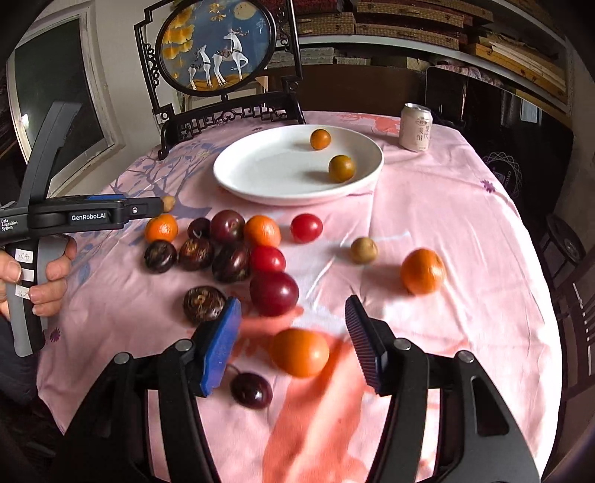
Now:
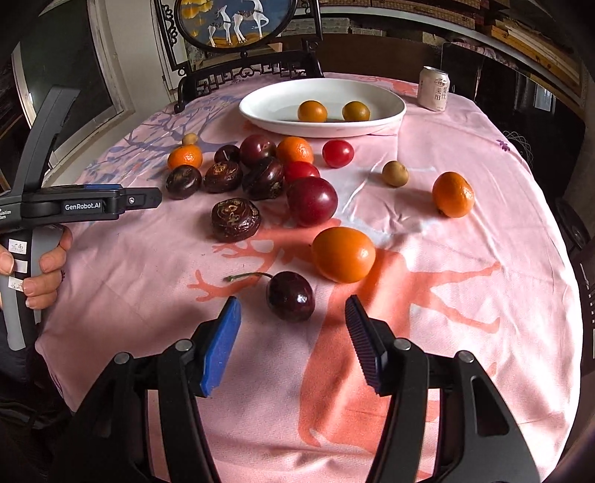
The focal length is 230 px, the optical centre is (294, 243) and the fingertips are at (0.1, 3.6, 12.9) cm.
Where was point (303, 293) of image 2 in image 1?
[259, 390]
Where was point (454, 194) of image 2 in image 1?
[421, 274]
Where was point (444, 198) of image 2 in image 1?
[411, 279]
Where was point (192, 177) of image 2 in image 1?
[167, 254]
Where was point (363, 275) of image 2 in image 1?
[316, 371]
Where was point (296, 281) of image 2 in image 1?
[252, 382]
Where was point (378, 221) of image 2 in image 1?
[340, 307]
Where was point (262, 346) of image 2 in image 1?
[230, 425]
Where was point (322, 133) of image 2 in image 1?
[294, 202]
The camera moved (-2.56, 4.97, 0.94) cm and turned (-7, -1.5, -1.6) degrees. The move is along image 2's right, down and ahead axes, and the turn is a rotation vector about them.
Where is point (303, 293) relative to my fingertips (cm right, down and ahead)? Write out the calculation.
Match in image 1: (259, 390)
Lens distortion: too large to triangulate
Depth by eye ≈ 12.0 cm
Right of the camera = (x - centre x) * depth / focal length = (303 - 294) * 12.0 / 230 = 0.5 cm
Down from the camera = (y - centre y) * depth / focal length = (293 - 243) * 12.0 / 230 = 2.6 cm
Offset = (right, down, depth) - fingertips = (0.5, 2.6, 12.0) - (0.1, 3.6, 12.9) = (0.4, -1.0, -0.9) cm
Between the fingers? maybe
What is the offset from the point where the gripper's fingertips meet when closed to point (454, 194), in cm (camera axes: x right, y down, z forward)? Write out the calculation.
Match in image 1: (421, 274)
Lens distortion: too large to triangulate
Depth by eye ≈ 15.0 cm
Right of the camera ≈ 12.9 cm
Down from the camera ≈ -4.0 cm
Offset = (right, down, depth) - fingertips = (12.9, -4.0, 15.0) - (0.1, 3.6, 12.9) = (12.8, -7.6, 2.1) cm
Between the fingers? no
